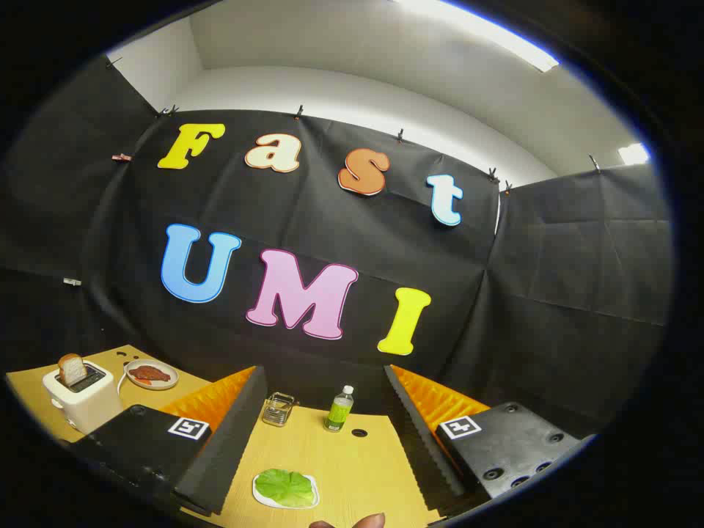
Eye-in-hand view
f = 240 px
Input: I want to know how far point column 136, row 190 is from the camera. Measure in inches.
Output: 28.5
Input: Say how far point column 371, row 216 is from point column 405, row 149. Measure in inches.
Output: 17.1
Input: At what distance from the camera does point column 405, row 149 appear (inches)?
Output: 37.8
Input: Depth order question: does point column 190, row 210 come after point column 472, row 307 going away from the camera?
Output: No
